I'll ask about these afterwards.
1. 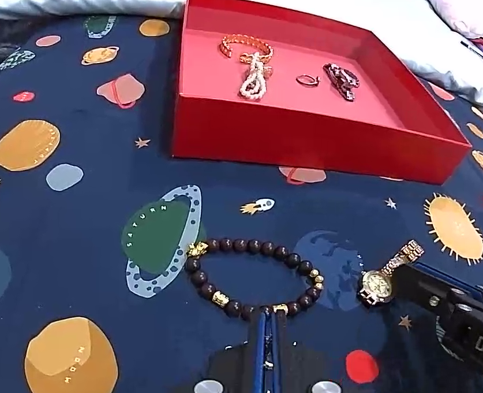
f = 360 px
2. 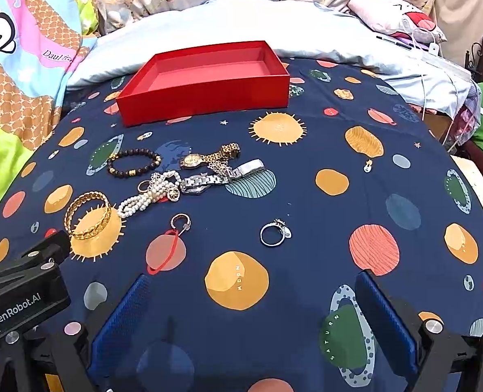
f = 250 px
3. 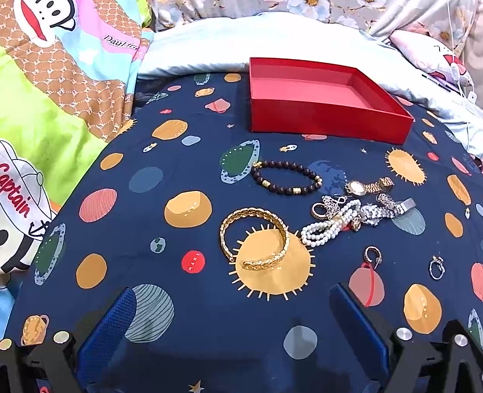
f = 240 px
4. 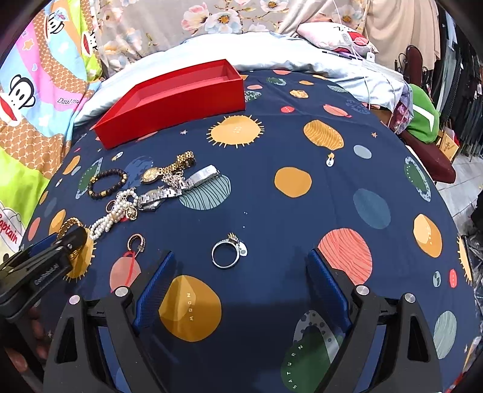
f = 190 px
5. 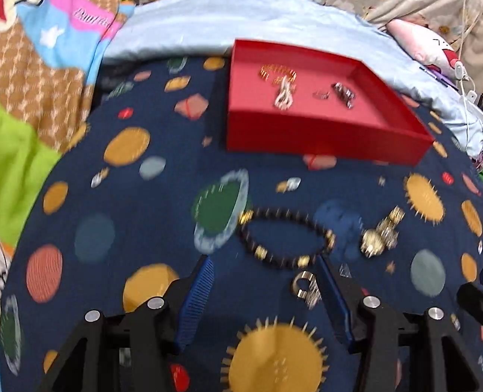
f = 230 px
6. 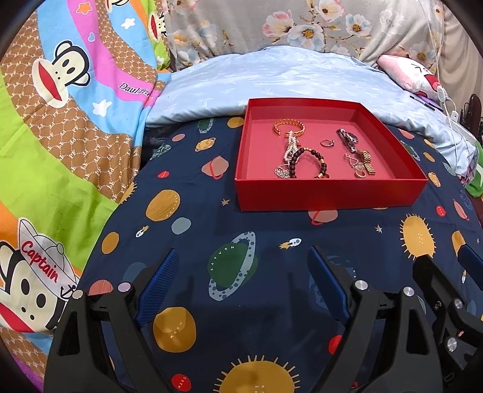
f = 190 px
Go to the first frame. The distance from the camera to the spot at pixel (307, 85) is 35.2cm.
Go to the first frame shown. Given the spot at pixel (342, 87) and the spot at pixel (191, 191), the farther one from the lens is the spot at pixel (342, 87).
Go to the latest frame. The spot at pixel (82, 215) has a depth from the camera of 23.4cm.
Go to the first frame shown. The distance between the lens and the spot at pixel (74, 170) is 21.2cm.
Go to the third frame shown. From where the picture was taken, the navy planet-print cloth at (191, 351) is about 13.4cm away.
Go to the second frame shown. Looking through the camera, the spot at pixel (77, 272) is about 18.5cm away.
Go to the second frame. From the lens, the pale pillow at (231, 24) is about 69.8cm away.
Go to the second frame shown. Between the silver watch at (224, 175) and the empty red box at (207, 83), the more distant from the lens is the empty red box.
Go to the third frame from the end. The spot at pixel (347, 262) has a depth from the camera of 11.5cm.
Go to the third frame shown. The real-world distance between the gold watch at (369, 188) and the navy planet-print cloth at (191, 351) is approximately 23.7cm.
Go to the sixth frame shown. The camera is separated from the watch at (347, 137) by 26.9cm.
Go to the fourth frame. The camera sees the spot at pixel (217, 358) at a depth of 8.6cm.
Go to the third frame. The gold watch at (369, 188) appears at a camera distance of 23.9cm.
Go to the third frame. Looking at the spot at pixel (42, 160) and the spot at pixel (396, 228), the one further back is the spot at pixel (42, 160).
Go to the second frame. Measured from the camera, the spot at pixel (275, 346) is 14.3cm away.
